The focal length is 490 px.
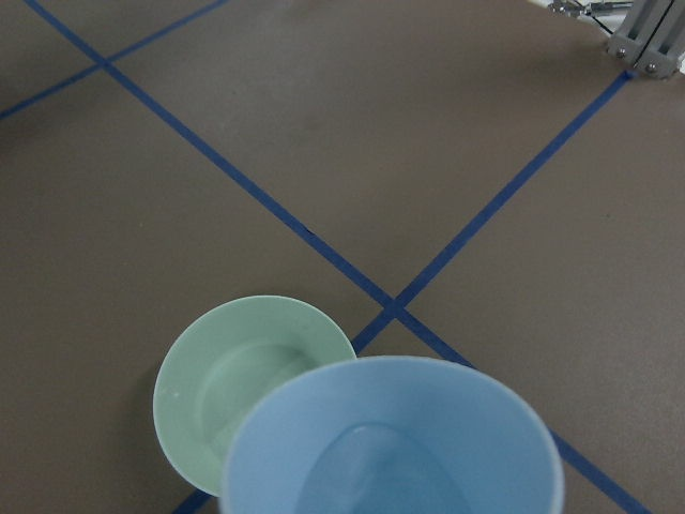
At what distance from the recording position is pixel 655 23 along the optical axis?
47.0 centimetres

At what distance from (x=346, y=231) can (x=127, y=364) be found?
0.18m

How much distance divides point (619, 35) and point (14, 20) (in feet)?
2.04

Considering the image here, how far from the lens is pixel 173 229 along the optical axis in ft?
1.28

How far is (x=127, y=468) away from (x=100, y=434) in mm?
30

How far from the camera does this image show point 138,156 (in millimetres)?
427

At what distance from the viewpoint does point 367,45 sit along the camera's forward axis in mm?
496

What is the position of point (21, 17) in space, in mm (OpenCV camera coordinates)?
(-340, -252, 520)

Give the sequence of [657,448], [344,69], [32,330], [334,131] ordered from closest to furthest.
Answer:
[657,448], [32,330], [334,131], [344,69]

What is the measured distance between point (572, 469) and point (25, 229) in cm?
42.9

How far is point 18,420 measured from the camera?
31.7cm

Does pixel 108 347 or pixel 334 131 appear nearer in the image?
pixel 108 347

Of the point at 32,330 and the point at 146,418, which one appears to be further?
the point at 32,330

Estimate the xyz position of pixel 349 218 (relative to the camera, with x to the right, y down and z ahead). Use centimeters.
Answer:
(0.5, -2.9, 39.4)

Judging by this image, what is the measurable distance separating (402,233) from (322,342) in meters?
0.11

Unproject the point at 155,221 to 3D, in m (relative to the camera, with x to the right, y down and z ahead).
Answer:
(-0.149, -0.027, 0.394)

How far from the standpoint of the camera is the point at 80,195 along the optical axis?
0.41m

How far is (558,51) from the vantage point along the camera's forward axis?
0.49 meters

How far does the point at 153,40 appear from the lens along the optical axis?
19.76 inches

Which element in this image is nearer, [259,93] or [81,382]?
[81,382]

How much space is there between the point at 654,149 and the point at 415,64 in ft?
0.75

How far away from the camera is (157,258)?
37.8 centimetres

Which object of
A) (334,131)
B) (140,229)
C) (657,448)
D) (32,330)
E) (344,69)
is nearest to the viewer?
(657,448)
